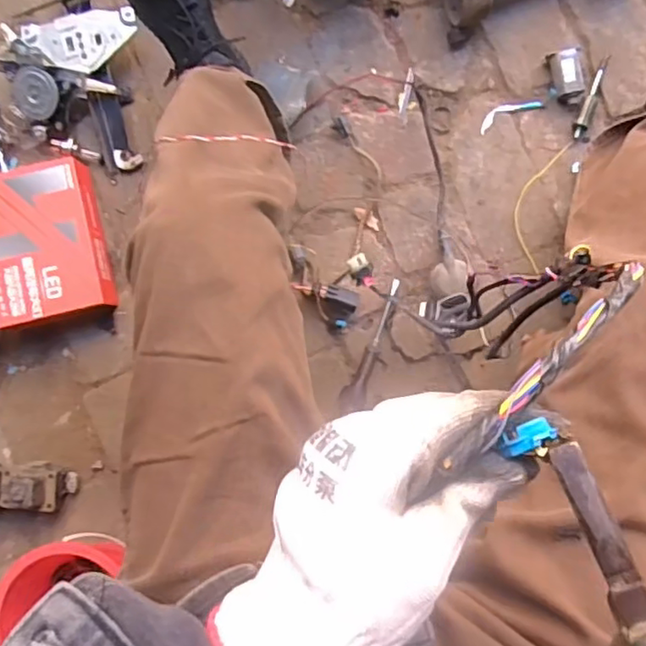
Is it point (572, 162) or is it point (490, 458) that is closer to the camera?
point (490, 458)

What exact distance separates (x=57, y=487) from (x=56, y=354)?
0.610 ft

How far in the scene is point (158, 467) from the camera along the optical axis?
1.477 ft

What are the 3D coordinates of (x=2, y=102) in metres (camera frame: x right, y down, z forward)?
(-0.464, -0.321, 0.897)

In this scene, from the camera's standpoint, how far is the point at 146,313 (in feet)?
1.53

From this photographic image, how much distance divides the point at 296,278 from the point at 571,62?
1.570 ft

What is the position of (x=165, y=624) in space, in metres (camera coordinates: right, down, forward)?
(-0.065, 0.124, 0.257)

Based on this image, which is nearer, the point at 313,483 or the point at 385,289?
the point at 313,483

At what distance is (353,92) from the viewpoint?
883mm

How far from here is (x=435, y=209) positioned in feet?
2.83

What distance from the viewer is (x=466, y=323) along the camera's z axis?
22.50 inches

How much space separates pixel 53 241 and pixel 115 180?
0.427 feet

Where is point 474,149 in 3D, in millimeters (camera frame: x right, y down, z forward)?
(213, -244, 859)

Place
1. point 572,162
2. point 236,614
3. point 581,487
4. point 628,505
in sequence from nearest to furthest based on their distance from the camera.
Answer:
point 581,487 < point 236,614 < point 628,505 < point 572,162

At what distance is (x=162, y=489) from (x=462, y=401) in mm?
277

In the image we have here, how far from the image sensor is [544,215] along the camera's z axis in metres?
0.85

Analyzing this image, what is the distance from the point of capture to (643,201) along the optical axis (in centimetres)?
61.4

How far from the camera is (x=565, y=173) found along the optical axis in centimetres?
85.5

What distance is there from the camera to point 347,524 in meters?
0.23

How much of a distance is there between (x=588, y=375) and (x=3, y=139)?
0.86 meters

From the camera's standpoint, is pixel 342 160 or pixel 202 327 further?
pixel 342 160

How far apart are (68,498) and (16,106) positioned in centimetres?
56.4

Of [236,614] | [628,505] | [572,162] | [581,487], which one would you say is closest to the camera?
[581,487]
